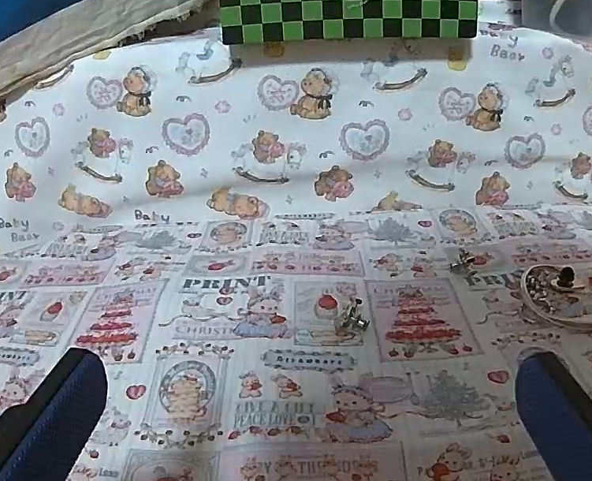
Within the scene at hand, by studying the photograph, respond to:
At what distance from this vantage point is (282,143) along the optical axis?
1.137 feet

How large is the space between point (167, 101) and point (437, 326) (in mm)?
238

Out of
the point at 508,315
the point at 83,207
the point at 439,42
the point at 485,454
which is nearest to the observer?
the point at 485,454

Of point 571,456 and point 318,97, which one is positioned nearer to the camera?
point 571,456

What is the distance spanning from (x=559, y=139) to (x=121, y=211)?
36.2 centimetres

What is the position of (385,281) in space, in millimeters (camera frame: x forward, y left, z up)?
(290, -54, -25)

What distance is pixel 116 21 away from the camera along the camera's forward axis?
319 millimetres

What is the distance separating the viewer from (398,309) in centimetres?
26.6

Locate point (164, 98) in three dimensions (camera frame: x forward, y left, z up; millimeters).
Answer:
(331, 96, 101)

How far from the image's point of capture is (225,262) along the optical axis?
1.046 ft

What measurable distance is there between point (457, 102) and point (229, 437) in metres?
0.274

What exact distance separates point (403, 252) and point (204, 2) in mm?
251

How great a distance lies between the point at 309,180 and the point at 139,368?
196mm

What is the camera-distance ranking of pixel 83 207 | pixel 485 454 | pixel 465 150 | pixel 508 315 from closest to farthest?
pixel 485 454, pixel 508 315, pixel 465 150, pixel 83 207

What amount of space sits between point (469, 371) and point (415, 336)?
3.7 cm

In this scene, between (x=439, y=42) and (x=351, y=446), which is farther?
(x=439, y=42)

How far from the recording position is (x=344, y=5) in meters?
0.282

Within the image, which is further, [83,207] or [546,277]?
[83,207]

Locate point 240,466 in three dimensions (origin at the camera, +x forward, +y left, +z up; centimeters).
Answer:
(17.7, 2.2, -9.0)

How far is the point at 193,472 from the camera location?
176mm

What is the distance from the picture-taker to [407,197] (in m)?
0.376

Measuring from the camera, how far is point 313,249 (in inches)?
12.88

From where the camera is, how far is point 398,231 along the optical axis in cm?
34.6
